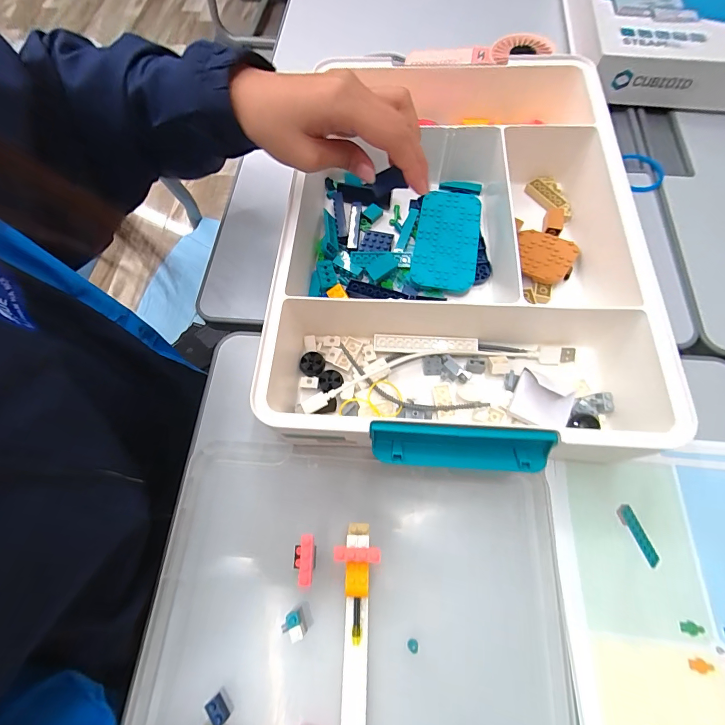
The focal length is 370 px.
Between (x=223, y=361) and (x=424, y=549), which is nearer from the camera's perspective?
(x=424, y=549)

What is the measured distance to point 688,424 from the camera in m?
0.237

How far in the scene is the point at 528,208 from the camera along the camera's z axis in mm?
413

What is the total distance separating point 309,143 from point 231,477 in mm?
268

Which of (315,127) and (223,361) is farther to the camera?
(223,361)

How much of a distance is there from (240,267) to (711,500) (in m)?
0.483

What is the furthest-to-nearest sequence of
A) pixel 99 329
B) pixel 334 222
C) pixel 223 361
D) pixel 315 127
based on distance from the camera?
pixel 334 222 → pixel 223 361 → pixel 99 329 → pixel 315 127

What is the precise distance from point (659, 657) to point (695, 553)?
8.1 centimetres

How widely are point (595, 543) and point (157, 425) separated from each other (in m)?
0.380

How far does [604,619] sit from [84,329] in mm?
449

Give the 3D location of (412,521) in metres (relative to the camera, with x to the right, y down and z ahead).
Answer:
(0.041, 0.130, 0.299)

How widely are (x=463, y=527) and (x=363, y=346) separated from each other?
17.6 centimetres

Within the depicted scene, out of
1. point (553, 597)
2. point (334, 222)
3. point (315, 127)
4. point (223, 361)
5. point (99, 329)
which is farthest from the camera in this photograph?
point (334, 222)

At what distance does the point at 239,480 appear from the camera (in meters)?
0.313

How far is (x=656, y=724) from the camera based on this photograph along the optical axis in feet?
0.764

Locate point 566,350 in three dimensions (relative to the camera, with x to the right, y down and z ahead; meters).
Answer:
(0.182, -0.011, 0.326)

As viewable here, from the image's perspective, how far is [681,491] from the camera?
297mm

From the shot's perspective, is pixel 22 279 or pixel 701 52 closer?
pixel 22 279

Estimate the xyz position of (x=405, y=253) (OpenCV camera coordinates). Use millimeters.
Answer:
(45, -112, 378)

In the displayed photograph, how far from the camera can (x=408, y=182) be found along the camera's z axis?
0.874 ft

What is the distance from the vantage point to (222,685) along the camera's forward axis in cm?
25.7

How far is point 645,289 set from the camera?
0.921ft

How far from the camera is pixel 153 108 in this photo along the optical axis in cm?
27.1
